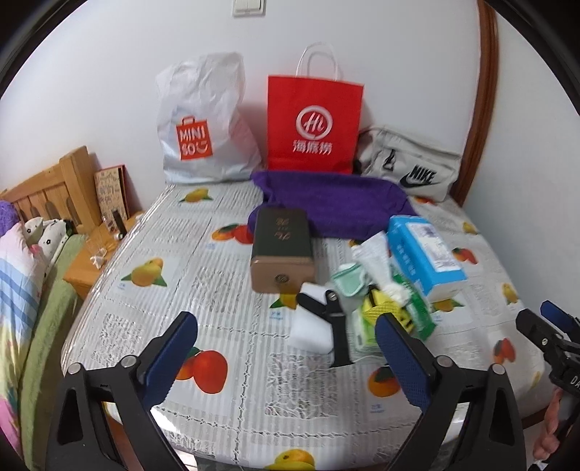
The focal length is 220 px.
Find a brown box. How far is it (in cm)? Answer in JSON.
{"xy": [282, 259], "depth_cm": 26.7}
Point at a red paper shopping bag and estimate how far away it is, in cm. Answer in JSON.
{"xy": [313, 115], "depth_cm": 45.2}
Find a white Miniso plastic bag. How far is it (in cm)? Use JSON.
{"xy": [208, 142], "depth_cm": 42.5}
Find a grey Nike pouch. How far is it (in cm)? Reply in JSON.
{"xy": [426, 170], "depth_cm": 50.2}
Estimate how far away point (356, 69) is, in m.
0.450
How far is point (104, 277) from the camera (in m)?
0.289
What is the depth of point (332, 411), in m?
0.189
